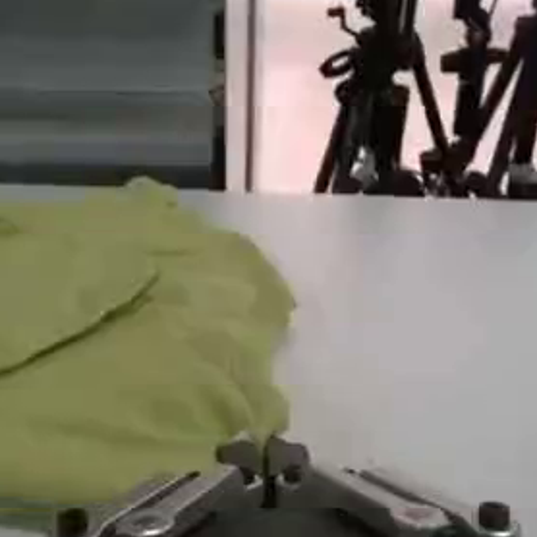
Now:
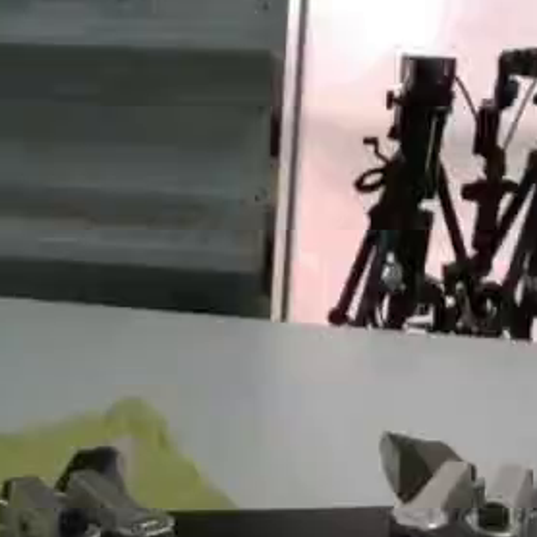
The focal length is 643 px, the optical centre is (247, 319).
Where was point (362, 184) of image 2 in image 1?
[328, 68]
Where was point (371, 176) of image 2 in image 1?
[339, 59]
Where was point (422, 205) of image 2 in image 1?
[395, 78]
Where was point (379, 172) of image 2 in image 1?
[347, 55]
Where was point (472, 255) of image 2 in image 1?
[453, 142]
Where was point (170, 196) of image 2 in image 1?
[115, 94]
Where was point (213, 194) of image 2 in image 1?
[162, 90]
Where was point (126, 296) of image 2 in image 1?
hidden
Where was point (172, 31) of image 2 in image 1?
out of view
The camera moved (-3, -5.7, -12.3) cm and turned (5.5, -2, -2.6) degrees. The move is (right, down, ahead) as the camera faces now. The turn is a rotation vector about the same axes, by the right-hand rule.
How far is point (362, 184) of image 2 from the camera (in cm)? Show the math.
Match in image 1: (328, 68)
Lens distortion: small
Corrected for the turn = (328, 68) rotated by (-5.5, 2, 2.6) degrees = (358, 140)
Disparity in y = 140 - 184 = -44 px
Pixels from centre = 140 - 319 = -179 px
Depth = (focal length · move down - pixels from centre · move ahead) / disparity = (643 · (-5.7) - (-179) · (-12.3)) / (-44) = (-3665.1 - 2201.7) / (-44) = -5866.8 / (-44) = 133.3 cm
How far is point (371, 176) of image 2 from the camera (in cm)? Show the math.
Match in image 1: (339, 59)
Lens distortion: small
Corrected for the turn = (339, 59) rotated by (-5.5, 2, 2.6) degrees = (369, 132)
Disparity in y = 132 - 176 = -44 px
Pixels from centre = 132 - 319 = -187 px
Depth = (focal length · move down - pixels from centre · move ahead) / disparity = (643 · (-5.7) - (-187) · (-12.3)) / (-44) = (-3665.1 - 2300.1) / (-44) = -5965.2 / (-44) = 135.6 cm
